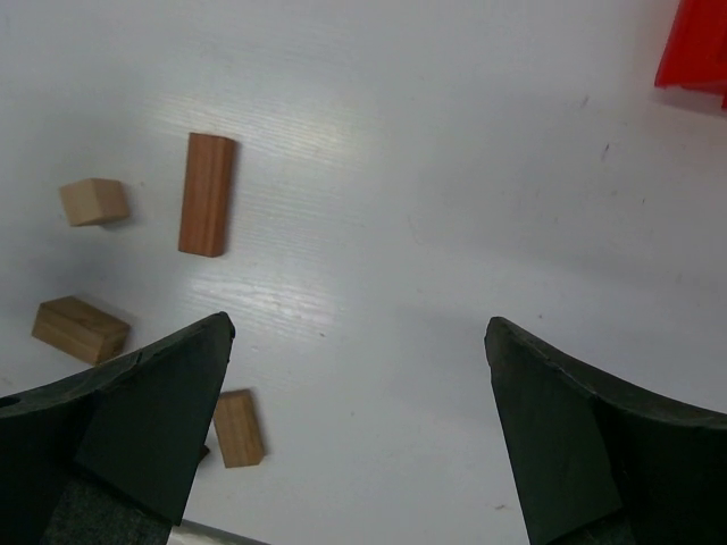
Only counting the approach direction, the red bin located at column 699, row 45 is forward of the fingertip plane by 18.0 centimeters.
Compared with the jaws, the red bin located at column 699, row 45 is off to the right.
